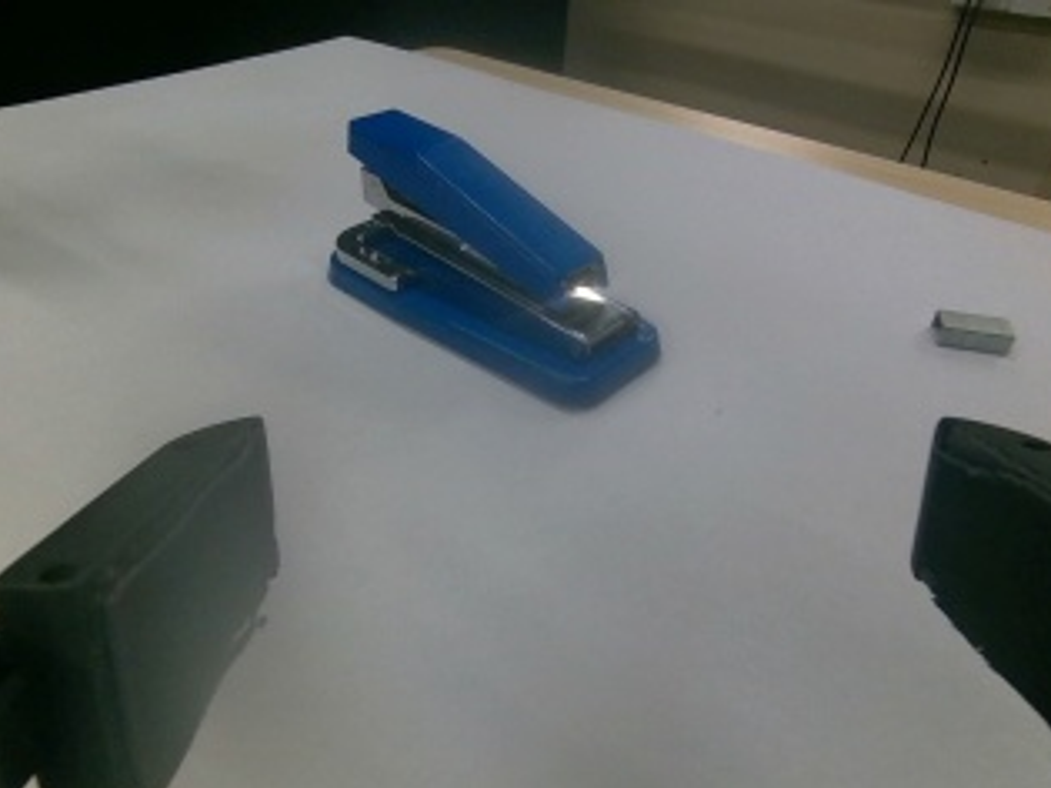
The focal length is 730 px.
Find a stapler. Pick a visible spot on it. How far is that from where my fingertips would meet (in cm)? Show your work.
Where the fingertips would meet: at (583, 442), depth: about 11.2 cm
Stapler: at (472, 265), depth: about 25.3 cm
Forward = object depth - fingertip depth = 25.3 - 11.2 = 14.1 cm
Right of the fingertips: about -2.8 cm
Down from the fingertips: about -5.3 cm
Distance = sqrt(forward^2 + right^2 + down^2) = sqrt(14.1^2 + (-2.8)^2 + (-5.3)^2) = 15.3 cm
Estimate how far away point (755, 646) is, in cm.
16.4
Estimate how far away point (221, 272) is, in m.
0.296
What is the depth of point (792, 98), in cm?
137.6
